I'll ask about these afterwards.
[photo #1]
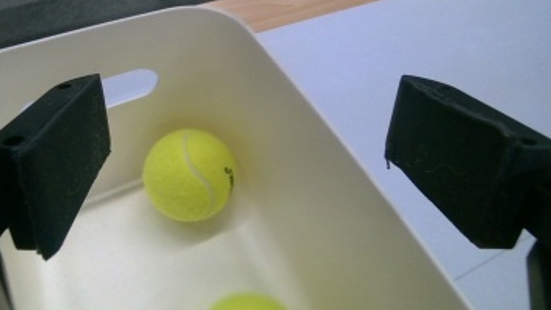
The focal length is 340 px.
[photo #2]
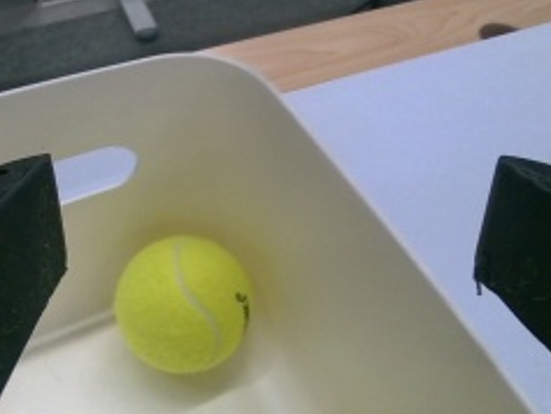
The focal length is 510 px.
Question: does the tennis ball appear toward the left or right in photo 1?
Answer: left

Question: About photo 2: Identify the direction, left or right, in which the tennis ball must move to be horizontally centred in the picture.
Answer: right

